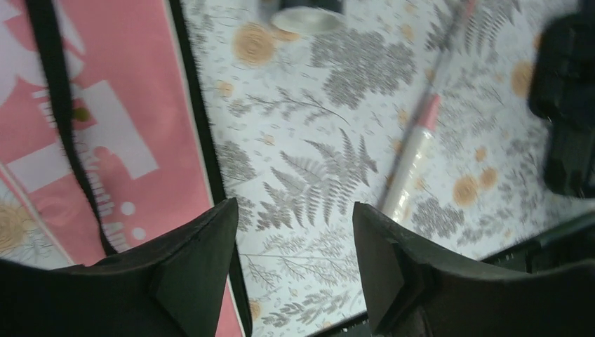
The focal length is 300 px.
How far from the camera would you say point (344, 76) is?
330 millimetres

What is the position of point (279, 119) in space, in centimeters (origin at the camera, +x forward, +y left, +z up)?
(31.6, 2.0, 5.5)

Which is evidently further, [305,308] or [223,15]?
[305,308]

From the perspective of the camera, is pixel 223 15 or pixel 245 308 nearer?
pixel 223 15

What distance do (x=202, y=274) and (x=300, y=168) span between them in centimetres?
23.6

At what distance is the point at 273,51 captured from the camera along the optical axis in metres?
0.304

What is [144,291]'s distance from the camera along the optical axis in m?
0.063

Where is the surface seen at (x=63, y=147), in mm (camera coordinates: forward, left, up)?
(244, 193, 20)

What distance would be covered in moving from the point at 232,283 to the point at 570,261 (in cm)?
51.4

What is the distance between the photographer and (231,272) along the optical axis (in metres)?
0.309

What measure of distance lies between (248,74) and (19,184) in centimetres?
21.6

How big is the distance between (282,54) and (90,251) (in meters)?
0.255

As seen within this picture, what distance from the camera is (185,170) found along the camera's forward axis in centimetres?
26.9

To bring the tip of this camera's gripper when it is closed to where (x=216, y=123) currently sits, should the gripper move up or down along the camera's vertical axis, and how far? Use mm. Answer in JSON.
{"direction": "up", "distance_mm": 66}

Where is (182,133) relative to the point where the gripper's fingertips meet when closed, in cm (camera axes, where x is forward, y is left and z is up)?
(11.5, 10.0, 5.3)

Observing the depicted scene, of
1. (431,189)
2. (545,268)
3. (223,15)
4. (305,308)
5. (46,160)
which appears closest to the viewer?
(46,160)

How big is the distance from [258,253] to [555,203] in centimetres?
46.2

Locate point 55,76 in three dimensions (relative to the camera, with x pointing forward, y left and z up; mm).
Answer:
(235, 192, 75)

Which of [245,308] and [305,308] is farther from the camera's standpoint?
[305,308]

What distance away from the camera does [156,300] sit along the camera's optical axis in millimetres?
67

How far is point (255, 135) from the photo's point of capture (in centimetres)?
31.0

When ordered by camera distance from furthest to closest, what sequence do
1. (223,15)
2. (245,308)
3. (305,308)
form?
1. (305,308)
2. (245,308)
3. (223,15)

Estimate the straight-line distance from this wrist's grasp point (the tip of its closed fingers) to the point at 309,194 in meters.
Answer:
0.189

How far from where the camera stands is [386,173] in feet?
1.191

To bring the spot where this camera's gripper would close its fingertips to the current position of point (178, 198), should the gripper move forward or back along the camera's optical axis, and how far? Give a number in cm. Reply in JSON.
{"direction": "forward", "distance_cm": 12.0}

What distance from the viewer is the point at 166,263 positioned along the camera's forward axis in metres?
0.074

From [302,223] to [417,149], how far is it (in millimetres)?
158
